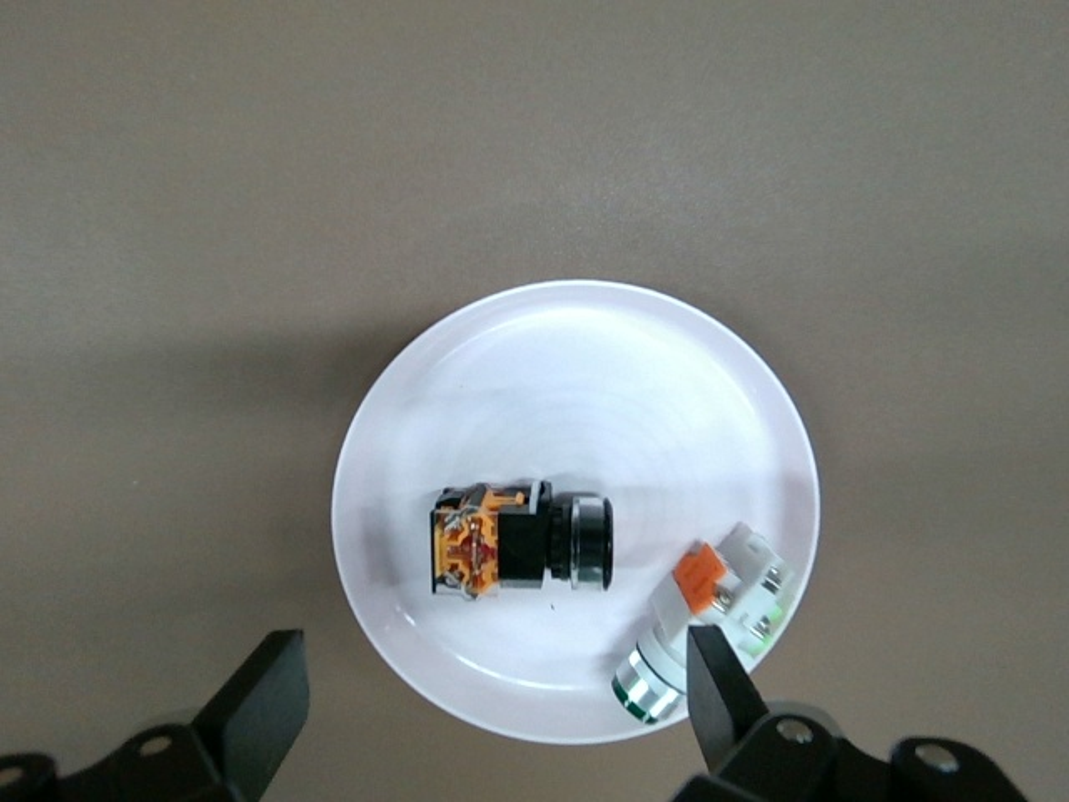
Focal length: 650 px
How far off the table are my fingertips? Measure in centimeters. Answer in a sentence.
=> I'd estimate 9.9 centimeters.
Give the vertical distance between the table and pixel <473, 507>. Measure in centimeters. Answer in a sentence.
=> Its height is 2.7 centimeters.
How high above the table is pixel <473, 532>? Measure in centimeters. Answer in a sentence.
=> It's 2.7 centimeters up.
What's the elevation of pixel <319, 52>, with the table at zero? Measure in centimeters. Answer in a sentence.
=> It's 0.0 centimeters up.
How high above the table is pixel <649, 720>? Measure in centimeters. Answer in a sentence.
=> It's 2.8 centimeters up.
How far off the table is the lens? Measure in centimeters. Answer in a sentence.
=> It's 25.0 centimeters up.
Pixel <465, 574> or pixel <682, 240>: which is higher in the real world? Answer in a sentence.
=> Pixel <465, 574> is higher.
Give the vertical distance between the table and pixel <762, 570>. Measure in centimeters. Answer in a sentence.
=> Its height is 3.4 centimeters.
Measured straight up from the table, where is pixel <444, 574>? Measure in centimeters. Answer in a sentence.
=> It's 2.9 centimeters up.
